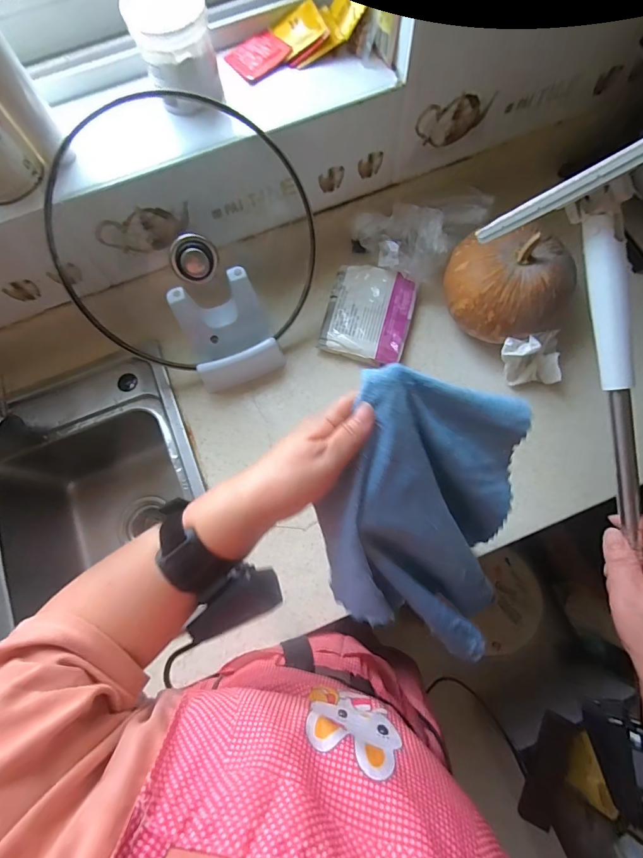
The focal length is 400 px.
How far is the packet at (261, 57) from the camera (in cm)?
50.9
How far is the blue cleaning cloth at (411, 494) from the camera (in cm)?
36.5
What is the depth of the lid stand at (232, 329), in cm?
58.4
